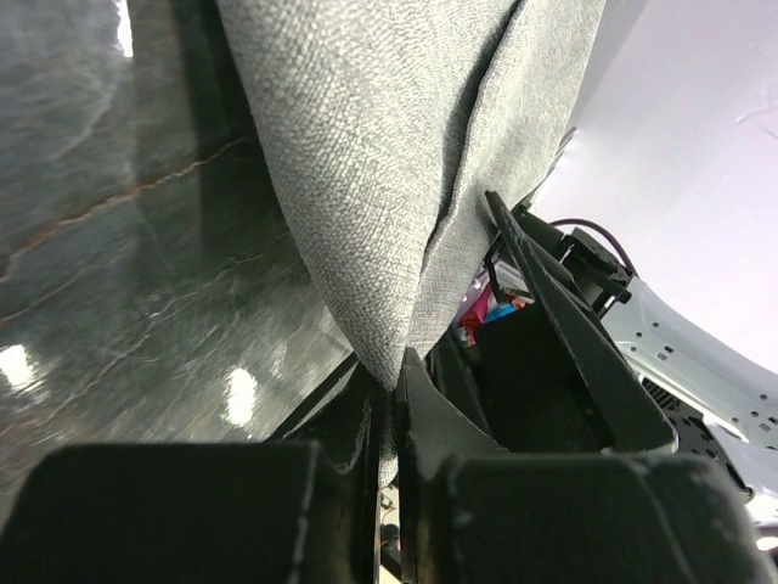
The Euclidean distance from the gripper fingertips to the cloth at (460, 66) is 9.2 centimeters.
